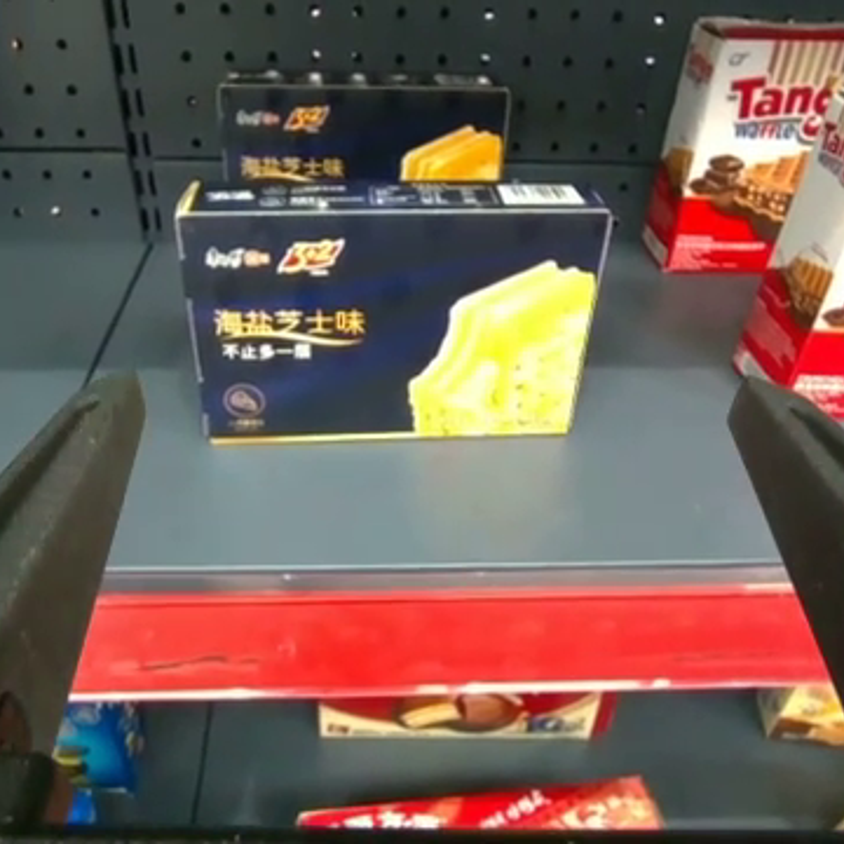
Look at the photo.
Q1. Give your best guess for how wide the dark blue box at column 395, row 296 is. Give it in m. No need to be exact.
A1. Something like 0.10 m.

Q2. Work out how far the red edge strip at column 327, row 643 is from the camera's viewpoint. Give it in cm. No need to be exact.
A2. 27 cm or so.

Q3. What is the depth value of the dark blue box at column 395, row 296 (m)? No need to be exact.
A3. About 0.29 m from the camera.

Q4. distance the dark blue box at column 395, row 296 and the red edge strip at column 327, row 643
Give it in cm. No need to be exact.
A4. Estimated: 13 cm.

